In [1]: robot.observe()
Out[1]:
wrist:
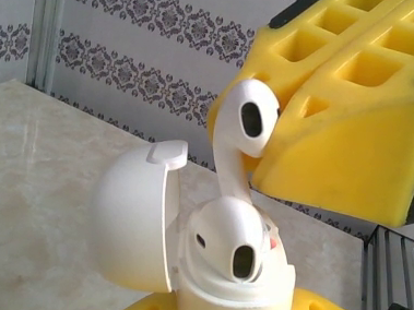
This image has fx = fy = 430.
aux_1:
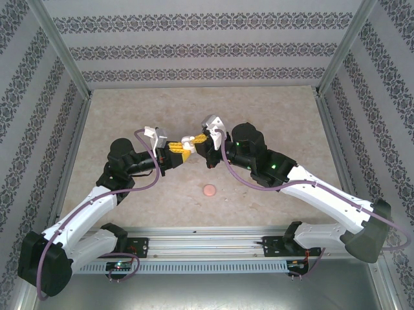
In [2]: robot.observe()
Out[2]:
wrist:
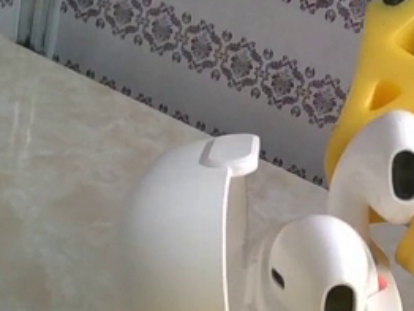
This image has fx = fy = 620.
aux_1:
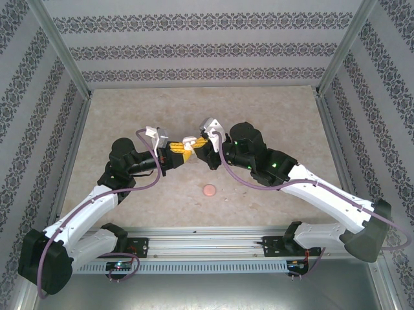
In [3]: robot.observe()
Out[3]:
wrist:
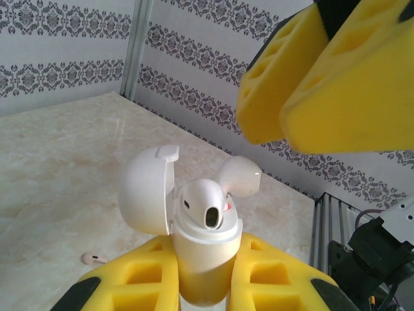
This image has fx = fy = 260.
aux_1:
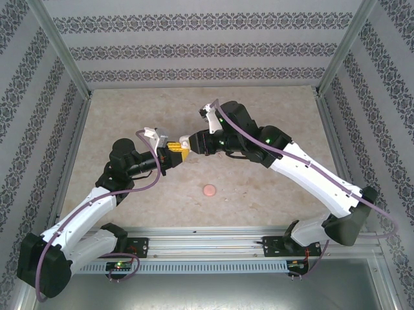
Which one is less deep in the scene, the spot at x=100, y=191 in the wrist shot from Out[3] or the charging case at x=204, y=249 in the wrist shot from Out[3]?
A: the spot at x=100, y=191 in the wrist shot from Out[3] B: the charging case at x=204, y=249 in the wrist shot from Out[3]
B
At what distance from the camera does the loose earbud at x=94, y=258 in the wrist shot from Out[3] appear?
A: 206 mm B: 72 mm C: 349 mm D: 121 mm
C
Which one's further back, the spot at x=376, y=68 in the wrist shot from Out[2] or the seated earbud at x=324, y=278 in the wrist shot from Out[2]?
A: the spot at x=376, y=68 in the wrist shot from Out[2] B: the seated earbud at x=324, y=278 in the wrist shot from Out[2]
A
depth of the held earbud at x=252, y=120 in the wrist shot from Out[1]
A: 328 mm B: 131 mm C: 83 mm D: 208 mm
C
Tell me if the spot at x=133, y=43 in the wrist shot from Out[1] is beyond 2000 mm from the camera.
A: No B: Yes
A
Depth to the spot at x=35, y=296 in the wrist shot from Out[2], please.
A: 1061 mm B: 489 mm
B
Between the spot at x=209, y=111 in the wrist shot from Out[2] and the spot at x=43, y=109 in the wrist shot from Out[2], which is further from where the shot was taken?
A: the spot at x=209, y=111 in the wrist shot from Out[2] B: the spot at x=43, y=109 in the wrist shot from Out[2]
A
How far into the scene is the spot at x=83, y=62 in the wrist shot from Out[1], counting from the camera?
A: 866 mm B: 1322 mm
A
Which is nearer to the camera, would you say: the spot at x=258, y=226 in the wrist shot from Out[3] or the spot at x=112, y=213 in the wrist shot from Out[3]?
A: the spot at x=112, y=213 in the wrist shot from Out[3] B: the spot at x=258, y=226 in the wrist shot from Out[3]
A
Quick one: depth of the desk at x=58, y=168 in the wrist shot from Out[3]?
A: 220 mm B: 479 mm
B
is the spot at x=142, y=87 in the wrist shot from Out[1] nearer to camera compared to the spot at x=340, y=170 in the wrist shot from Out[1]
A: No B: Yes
A
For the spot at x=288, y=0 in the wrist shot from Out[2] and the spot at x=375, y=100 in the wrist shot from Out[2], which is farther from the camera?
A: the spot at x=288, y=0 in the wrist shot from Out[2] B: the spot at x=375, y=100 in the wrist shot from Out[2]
A
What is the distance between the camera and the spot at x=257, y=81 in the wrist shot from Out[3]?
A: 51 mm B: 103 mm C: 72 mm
B
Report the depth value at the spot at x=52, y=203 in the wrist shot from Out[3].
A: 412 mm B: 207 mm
A
